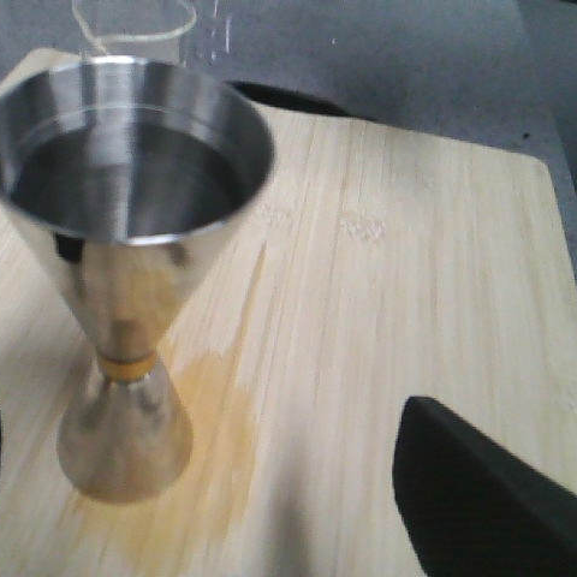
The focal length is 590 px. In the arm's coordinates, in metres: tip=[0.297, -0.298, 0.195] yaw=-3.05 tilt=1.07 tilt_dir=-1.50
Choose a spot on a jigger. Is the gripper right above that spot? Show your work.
Jigger: pixel (125, 302)
Spot straight below the gripper: (185, 537)
Gap right in the image ≈ -0.015 m
Gap up in the image ≈ 0.010 m
Image right, in the arm's axes = (cos(yaw), sin(yaw)) = (cos(-3.05), sin(-3.05)) = (-0.996, -0.091)
Image up, in the arm's axes = (-sin(yaw), cos(yaw)) = (0.091, -0.996)
Move = gap right × image right + gap up × image up = -0.015 × (-0.996, -0.091) + 0.010 × (0.091, -0.996) = (0.016, -0.009) m
Target = tip + move = (0.297, -0.298) + (0.016, -0.009) = (0.313, -0.307) m
Distance to move = √(0.016² + (-0.009)²) = 0.018 m
Lined up (within 0.02 m)? 0.018 < 0.02, so yes
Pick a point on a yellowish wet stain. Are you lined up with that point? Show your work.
Yellowish wet stain: pixel (215, 410)
Spot straight below the gripper: (185, 537)
Gap right in the image ≈ 0.009 m
Gap up in the image ≈ 0.039 m
Image right, in the arm's axes = (cos(yaw), sin(yaw)) = (cos(-3.05), sin(-3.05)) = (-0.996, -0.091)
Image up, in the arm's axes = (-sin(yaw), cos(yaw)) = (0.091, -0.996)
Move = gap right × image right + gap up × image up = 0.009 × (-0.996, -0.091) + 0.039 × (0.091, -0.996) = (-0.005, -0.040) m
Target = tip + move = (0.297, -0.298) + (-0.005, -0.040) = (0.292, -0.338) m
Distance to move = √((-0.005)² + (-0.040)²) = 0.040 m
Lined up (within 0.02 m)? 0.040 ≥ 0.02, so no
